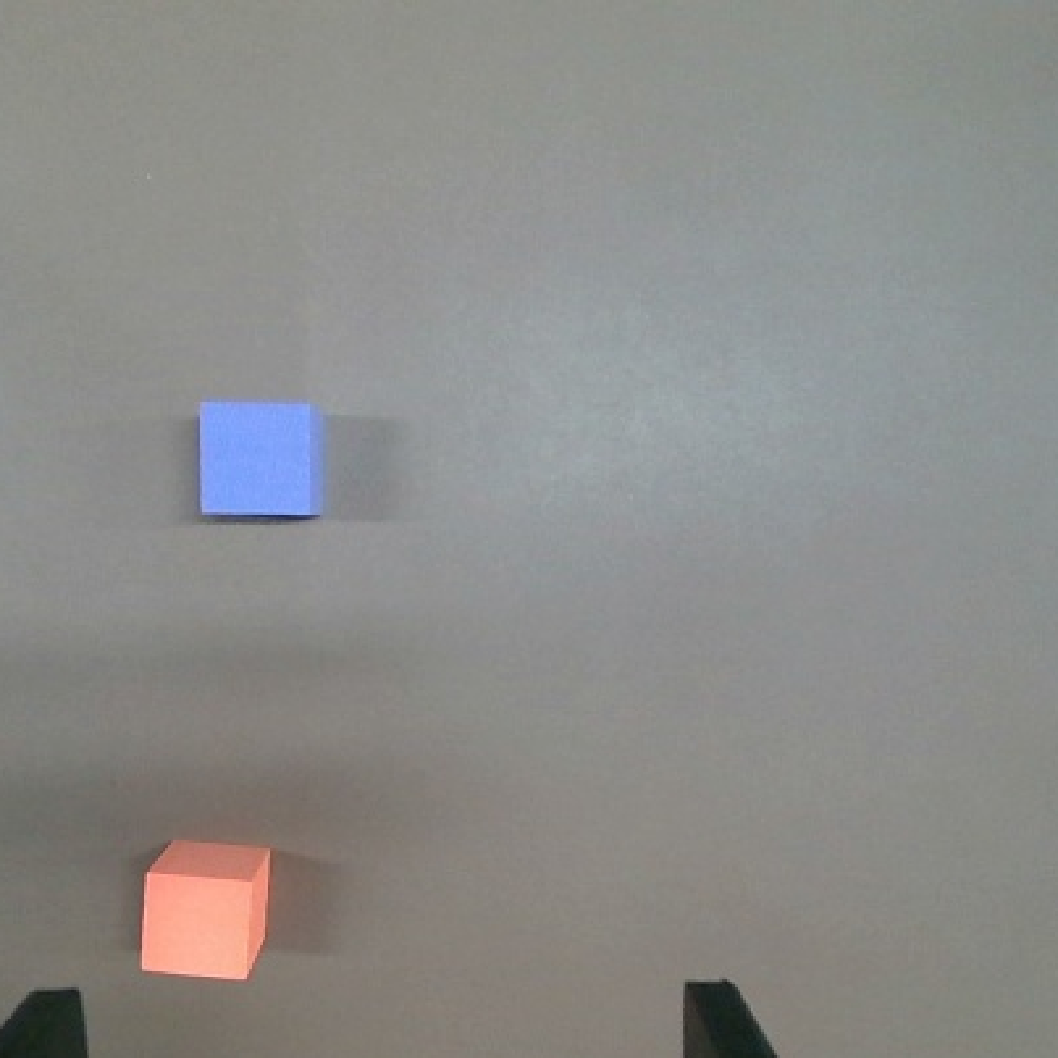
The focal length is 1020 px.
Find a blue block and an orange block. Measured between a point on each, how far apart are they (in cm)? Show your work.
Blue block: pixel (263, 447), depth ≈ 54.0 cm
Orange block: pixel (203, 891), depth ≈ 57.6 cm
Gap across the image ≈ 24.9 cm
Depth gap = 57.6 - 54.0 = 3.6 cm
Distance = √(gap across the image² + depth gap²) = √(24.9² + 3.6²) = 25.2 cm
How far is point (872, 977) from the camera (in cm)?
64.2
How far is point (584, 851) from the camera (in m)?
0.63
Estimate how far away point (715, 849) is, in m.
0.63
